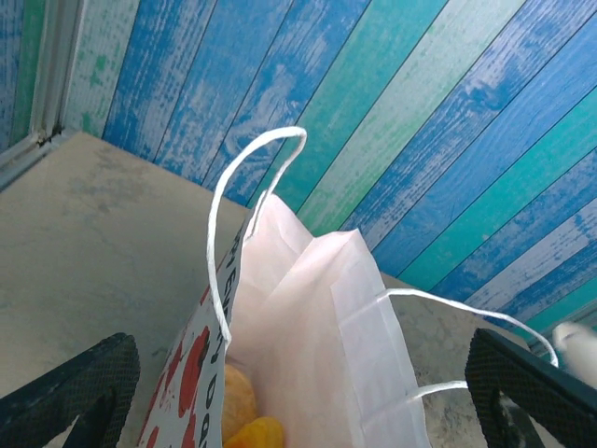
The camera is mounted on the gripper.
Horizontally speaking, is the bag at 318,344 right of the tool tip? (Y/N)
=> Y
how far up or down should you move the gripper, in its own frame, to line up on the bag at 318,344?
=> The gripper should go 16.4 centimetres down.
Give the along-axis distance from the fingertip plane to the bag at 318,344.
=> That'd be 16.5 centimetres.
